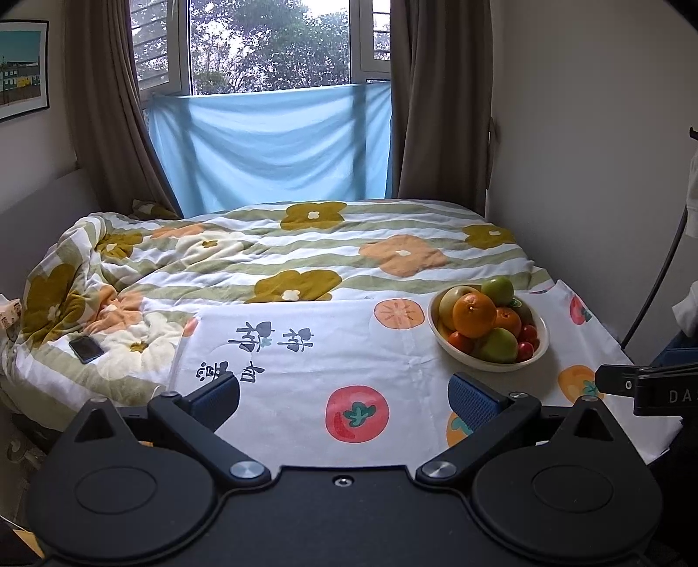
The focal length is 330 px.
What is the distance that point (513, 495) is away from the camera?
4.9cm

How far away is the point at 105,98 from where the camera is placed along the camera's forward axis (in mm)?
1099

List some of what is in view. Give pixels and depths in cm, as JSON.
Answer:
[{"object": "flowered quilt", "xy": [262, 253], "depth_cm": 114.6}, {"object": "cream bowl", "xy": [543, 345], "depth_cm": 42.1}, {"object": "white cloth", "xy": [393, 362], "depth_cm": 45.1}, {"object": "dark phone", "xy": [86, 349], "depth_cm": 71.4}, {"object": "blue sheet", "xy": [271, 144], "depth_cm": 156.4}]

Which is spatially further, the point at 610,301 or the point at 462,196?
the point at 462,196

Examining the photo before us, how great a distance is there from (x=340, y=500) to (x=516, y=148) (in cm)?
160.0

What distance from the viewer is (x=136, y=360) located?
69.1 cm

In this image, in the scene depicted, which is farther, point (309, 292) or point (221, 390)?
point (309, 292)

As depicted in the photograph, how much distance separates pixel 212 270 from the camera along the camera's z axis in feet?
3.472

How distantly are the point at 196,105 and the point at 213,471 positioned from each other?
186.0 cm

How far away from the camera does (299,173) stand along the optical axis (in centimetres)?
166.8

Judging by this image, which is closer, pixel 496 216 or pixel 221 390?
pixel 221 390

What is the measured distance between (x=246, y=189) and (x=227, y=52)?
80.9 cm

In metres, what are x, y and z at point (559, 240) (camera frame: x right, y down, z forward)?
(0.853, -0.248, 1.066)

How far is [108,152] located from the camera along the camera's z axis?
4.244 feet

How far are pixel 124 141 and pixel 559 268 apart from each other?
2154mm

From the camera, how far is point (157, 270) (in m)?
1.058

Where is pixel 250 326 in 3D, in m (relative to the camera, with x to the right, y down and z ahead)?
(-0.152, 0.039, 0.518)

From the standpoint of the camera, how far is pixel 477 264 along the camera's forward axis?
40.67 inches
